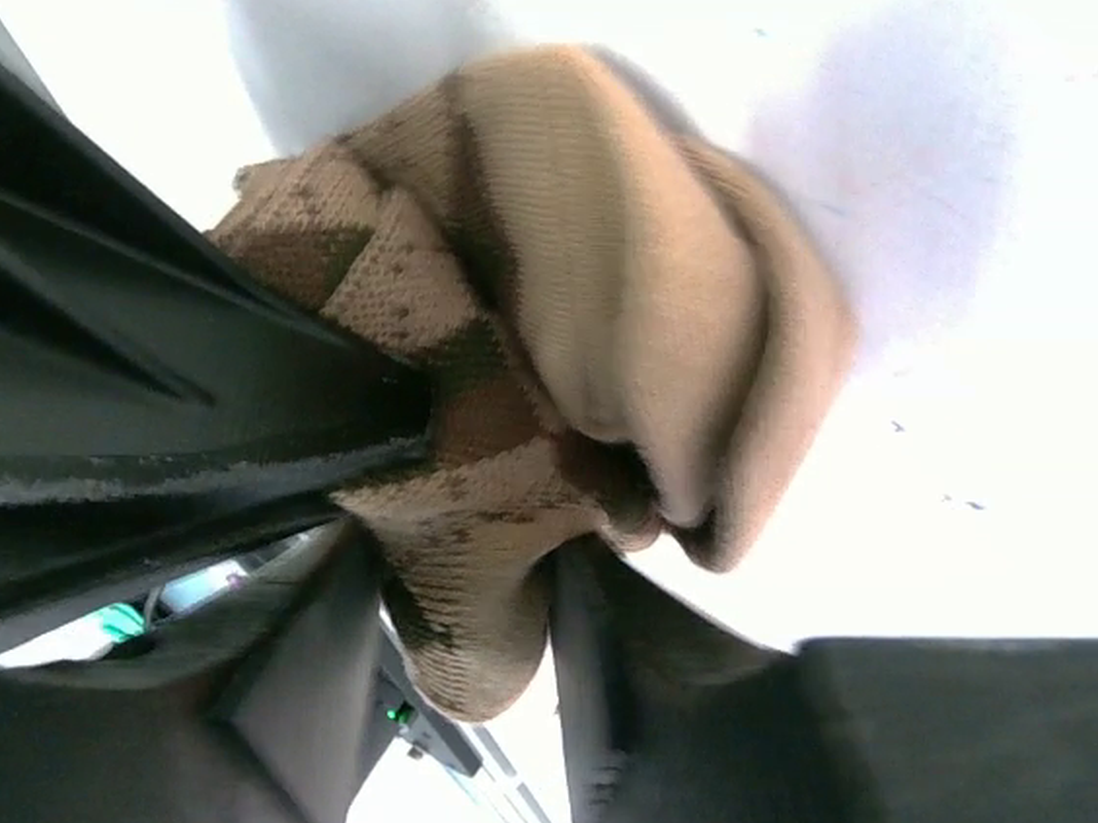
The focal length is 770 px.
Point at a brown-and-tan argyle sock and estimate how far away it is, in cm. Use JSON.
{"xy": [629, 329], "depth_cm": 8.8}
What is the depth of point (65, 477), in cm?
6.3
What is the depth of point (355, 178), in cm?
10.8
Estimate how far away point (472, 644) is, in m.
0.113
